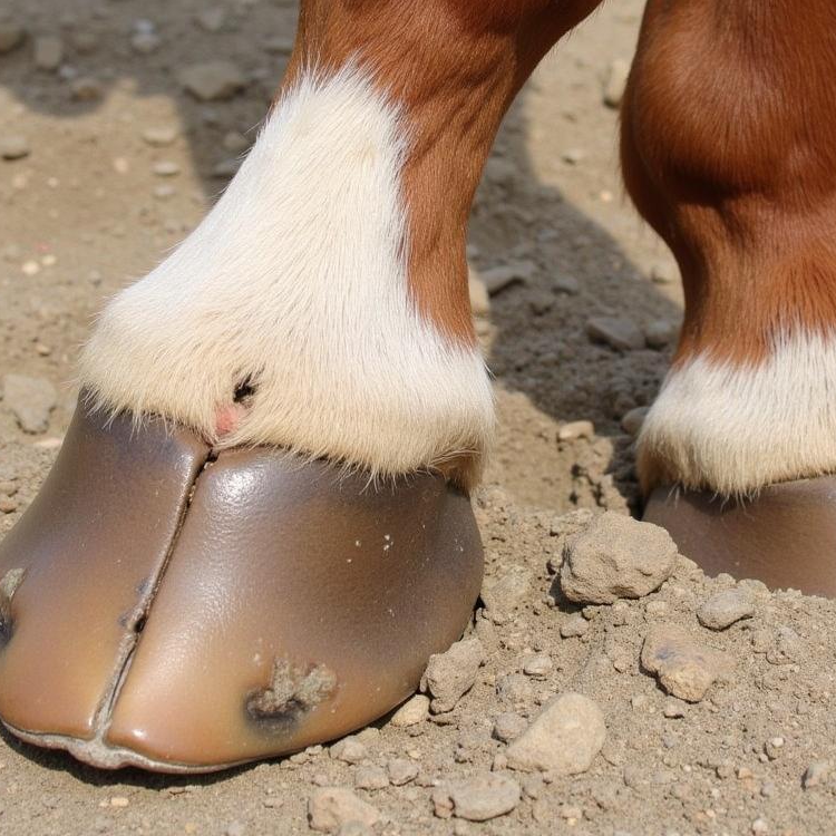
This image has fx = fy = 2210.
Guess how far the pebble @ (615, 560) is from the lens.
Its depth is about 56.0 centimeters.
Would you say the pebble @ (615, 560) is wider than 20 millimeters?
yes
